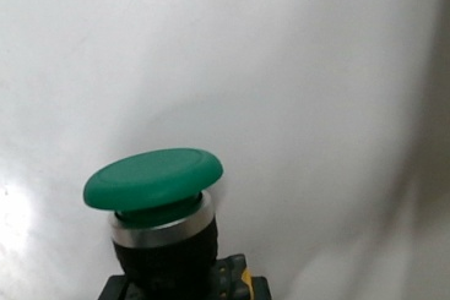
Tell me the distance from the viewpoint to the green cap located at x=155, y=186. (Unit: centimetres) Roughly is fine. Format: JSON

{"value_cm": 13}

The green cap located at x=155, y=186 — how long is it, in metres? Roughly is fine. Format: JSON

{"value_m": 0.04}

